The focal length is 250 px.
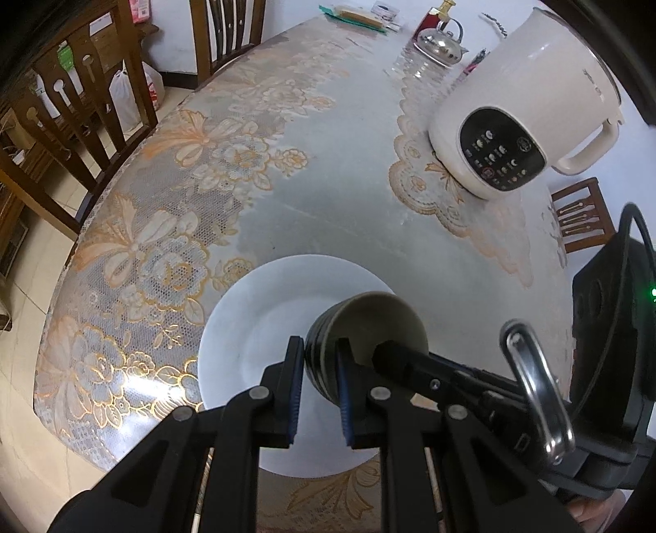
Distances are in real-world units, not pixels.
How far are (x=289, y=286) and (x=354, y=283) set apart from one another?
0.04 m

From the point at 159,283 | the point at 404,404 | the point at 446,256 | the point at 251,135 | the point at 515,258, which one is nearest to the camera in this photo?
the point at 404,404

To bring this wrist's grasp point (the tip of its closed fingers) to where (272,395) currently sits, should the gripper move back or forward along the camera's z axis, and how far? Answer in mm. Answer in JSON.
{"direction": "back", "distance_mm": 53}

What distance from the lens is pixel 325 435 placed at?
5.67 inches

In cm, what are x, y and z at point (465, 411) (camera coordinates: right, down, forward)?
(4.9, 4.3, 6.4)

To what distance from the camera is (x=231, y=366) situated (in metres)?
0.14

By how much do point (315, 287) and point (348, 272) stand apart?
0.083 ft

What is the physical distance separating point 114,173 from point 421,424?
294 mm

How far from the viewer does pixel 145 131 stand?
0.43 meters

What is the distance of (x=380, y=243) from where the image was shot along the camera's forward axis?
22.0cm

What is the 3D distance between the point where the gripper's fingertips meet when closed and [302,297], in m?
0.04

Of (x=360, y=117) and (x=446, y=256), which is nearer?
(x=446, y=256)

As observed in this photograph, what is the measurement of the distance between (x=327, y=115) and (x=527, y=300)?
37.8 centimetres

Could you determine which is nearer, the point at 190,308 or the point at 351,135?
the point at 190,308

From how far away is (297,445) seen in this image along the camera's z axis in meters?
0.14

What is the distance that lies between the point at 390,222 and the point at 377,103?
21.0 centimetres

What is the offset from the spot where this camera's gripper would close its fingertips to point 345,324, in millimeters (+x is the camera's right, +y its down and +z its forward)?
(16, -10, 7)

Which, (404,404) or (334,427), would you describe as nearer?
(404,404)

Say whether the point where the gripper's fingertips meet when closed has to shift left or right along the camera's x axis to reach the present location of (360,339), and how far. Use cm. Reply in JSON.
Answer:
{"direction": "right", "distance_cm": 2.5}

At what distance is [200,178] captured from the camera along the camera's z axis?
7.42 inches

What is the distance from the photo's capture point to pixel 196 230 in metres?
0.18

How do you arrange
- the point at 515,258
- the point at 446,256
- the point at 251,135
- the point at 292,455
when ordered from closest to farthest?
1. the point at 292,455
2. the point at 251,135
3. the point at 446,256
4. the point at 515,258

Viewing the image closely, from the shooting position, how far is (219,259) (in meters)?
0.18

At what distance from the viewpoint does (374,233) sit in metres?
0.22

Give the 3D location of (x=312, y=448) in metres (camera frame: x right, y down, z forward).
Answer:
(-0.003, 0.109, 0.136)

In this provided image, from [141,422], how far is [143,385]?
1.18 inches

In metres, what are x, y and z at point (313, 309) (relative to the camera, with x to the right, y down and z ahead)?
(-0.003, 0.020, 0.169)
